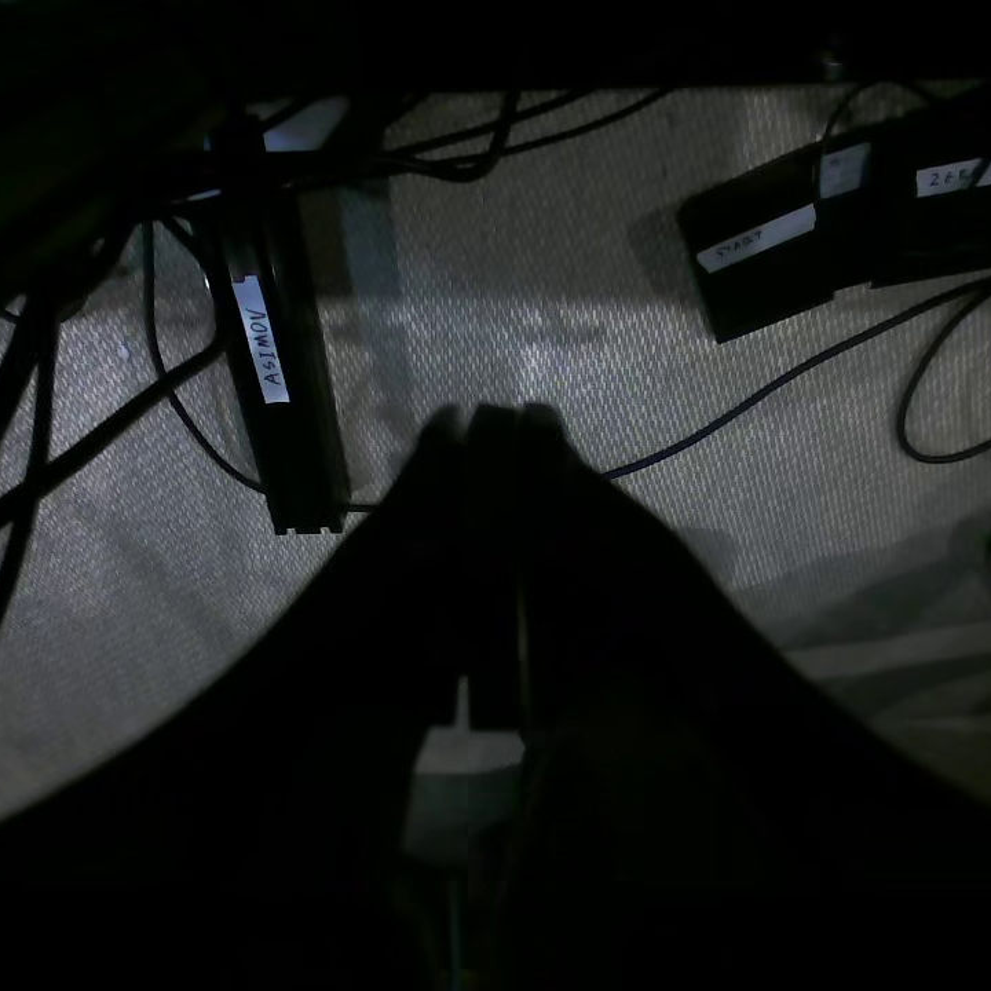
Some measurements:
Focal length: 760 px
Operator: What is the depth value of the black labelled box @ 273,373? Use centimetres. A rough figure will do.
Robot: 50 centimetres.
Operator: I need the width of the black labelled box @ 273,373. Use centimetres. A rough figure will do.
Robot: 6 centimetres.
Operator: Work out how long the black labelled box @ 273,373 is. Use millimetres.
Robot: 225 millimetres.
